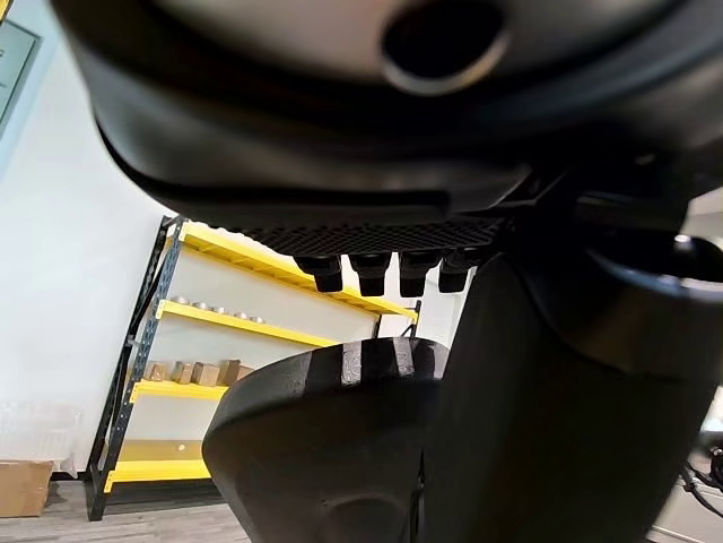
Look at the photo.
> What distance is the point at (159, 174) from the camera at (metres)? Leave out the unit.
0.061
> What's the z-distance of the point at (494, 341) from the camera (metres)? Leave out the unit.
0.066
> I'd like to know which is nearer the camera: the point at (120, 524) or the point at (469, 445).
point at (469, 445)
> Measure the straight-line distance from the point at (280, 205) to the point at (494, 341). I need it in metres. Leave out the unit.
0.050
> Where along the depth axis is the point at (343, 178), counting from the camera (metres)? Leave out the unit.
0.061
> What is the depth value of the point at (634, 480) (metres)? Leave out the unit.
0.061
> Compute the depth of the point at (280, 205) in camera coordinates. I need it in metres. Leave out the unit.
0.067
